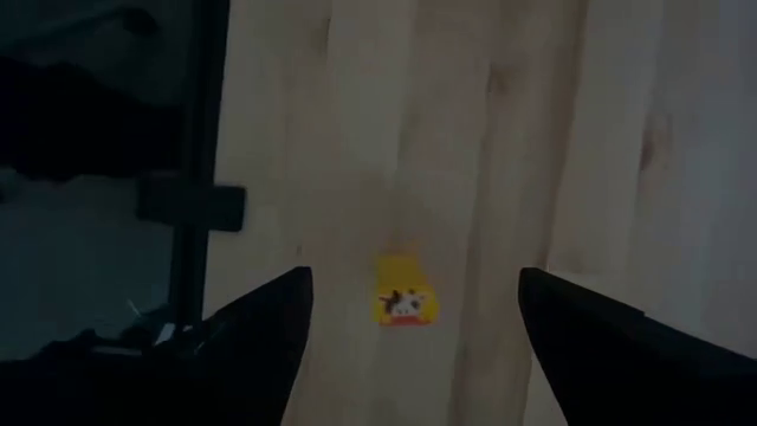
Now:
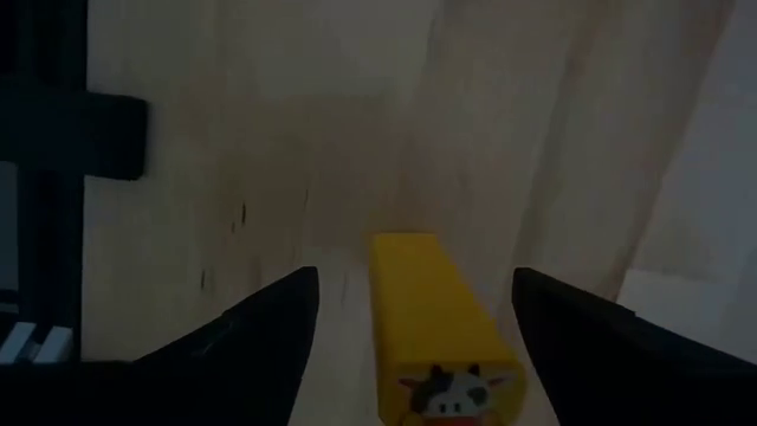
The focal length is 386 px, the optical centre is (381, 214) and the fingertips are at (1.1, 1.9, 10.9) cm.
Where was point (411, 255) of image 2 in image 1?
[393, 262]
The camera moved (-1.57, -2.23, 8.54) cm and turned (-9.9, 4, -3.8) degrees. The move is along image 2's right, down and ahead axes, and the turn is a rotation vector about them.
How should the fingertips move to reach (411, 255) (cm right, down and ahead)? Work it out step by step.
Match in image 1: (393, 262)
Lens distortion: small
With the camera's turn undone = (393, 262) rotated by (9.9, -4, 3.8) degrees = (365, 195)
Disparity in y = 195 − 255 = -60 px
Pixels from centre = 195 − 214 = -19 px
Depth = (focal length × move down − pixels from centre × move ahead) / disparity = (386 × (-2.23) − (-19) × 8.54) / (-60) = (-860.78 − (-162.26)) / (-60) = -698.52 / (-60) = 11.6 cm
Right of the camera = (x − centre x) × depth / focal length = (411 − 381) × 11.6 / 386 = 0.9 cm
Down from the camera = (y − centre y) × depth / focal length = (255 − 214) × 11.6 / 386 = 1.2 cm
From the fingertips = (right, down, depth) − fingertips = (0.9, 1.2, 11.6) − (1.1, 1.9, 10.9) = (-0.2, -0.7, 0.7) cm
Between the fingers? maybe
